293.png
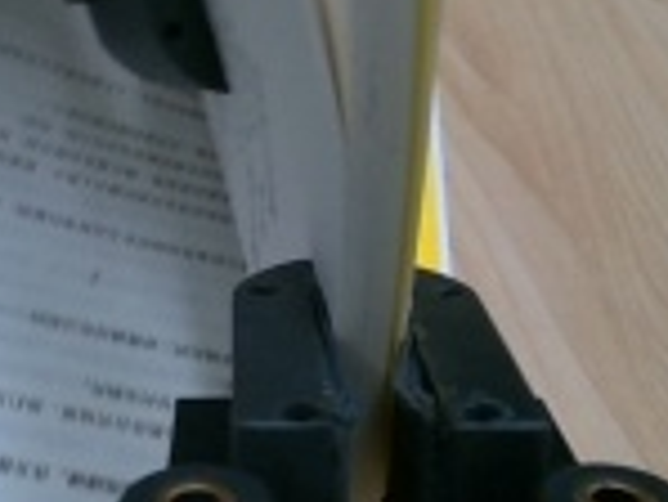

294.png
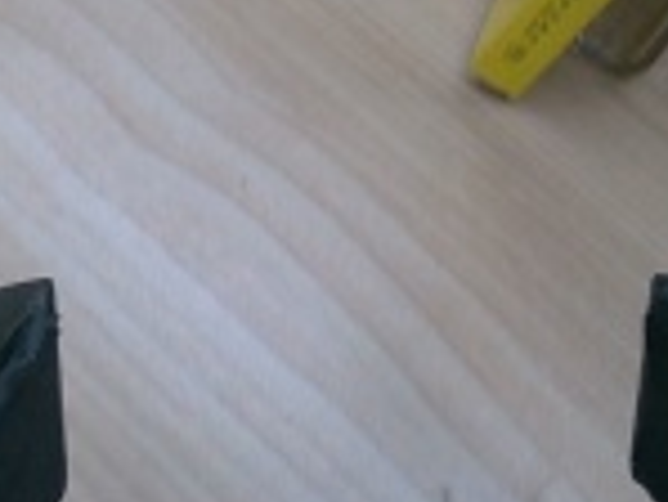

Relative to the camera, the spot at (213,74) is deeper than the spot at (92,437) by 5 centimetres.
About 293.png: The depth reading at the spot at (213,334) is 22 centimetres.
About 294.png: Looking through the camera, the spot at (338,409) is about 18 centimetres away.
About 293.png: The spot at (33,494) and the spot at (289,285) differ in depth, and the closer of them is the spot at (289,285).
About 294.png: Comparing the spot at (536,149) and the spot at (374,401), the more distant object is the spot at (536,149).
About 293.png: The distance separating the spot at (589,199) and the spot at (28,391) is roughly 18 centimetres.
